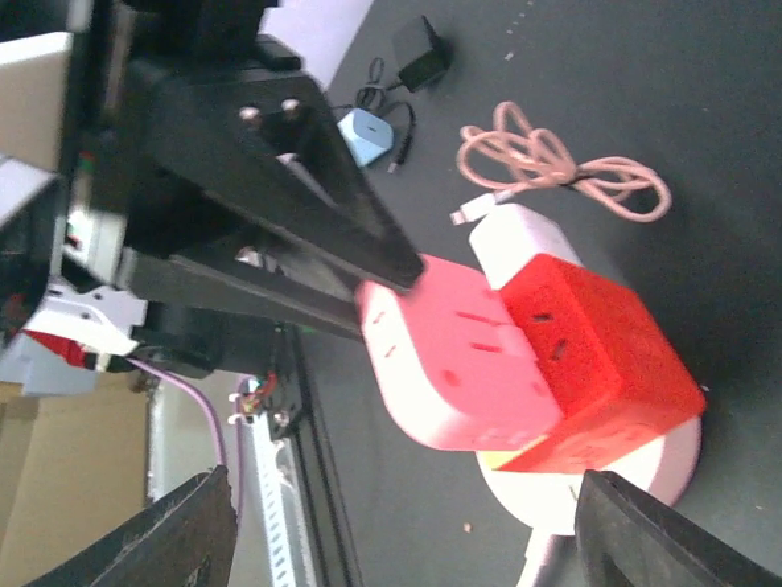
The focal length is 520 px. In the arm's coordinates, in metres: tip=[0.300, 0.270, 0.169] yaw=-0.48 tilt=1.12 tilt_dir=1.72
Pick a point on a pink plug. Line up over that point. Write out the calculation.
Pink plug: pixel (462, 357)
Going straight down, the gripper lands at: (744, 505)
Offset right in the picture ~ -0.022 m
Offset up in the picture ~ 0.039 m
Picture right, in the arm's axes = (cos(yaw), sin(yaw)) = (cos(-0.48), sin(-0.48)) = (0.887, -0.462)
Picture up, in the arm's axes = (-sin(yaw), cos(yaw)) = (0.462, 0.887)
Move = offset right * picture right + offset up * picture up = -0.022 * (0.887, -0.462) + 0.039 * (0.462, 0.887) = (-0.001, 0.045) m
New position = tip + move = (0.300, 0.270) + (-0.001, 0.045) = (0.299, 0.315) m
Length of the move = sqrt((-0.001)**2 + 0.045**2) = 0.045 m
Lined up before the move (within 0.02 m)? 0.045 >= 0.02, so no
